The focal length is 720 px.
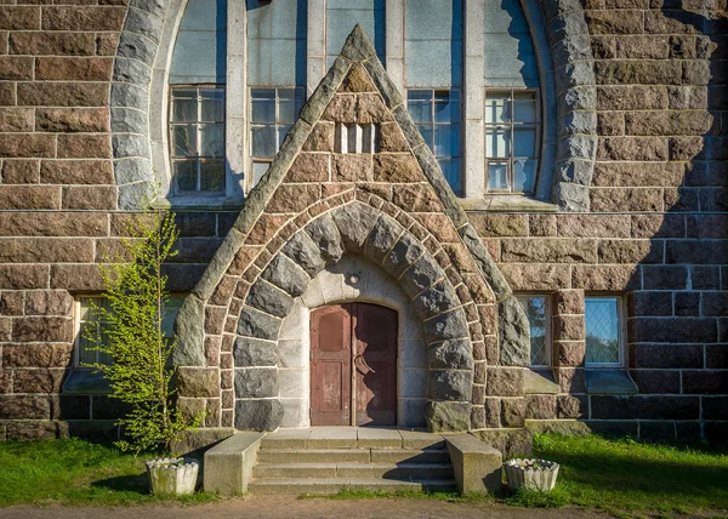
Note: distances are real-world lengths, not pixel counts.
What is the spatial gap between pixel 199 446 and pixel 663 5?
8645 mm

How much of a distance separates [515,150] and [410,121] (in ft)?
8.02

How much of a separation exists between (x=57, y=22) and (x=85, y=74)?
831 mm

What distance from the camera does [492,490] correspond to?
7488 mm

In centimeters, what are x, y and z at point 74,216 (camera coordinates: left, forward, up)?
(396, 982, 59)

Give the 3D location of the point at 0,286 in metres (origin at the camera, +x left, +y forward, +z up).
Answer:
(4.94, 9.74, -0.37)

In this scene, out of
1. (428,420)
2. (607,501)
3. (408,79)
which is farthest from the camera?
(408,79)

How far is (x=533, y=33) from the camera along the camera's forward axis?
34.3 feet

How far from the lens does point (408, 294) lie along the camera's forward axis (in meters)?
8.89

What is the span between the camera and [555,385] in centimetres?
980

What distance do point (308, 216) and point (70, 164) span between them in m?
3.64

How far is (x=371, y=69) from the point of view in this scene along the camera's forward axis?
878 cm

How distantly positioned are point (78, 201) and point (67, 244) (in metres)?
0.60

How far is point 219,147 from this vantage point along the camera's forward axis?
1045 cm

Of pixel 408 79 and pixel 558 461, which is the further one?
pixel 408 79

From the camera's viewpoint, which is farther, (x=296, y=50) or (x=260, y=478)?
(x=296, y=50)

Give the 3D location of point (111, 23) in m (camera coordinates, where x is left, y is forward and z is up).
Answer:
(3.53, 10.00, 3.29)

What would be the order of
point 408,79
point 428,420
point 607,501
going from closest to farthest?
point 607,501
point 428,420
point 408,79

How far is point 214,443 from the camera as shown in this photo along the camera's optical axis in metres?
8.40

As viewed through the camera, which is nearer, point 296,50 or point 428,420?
point 428,420

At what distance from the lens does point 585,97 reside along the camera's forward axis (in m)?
10.0

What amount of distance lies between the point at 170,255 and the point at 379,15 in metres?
4.58

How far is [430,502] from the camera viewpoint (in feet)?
24.0
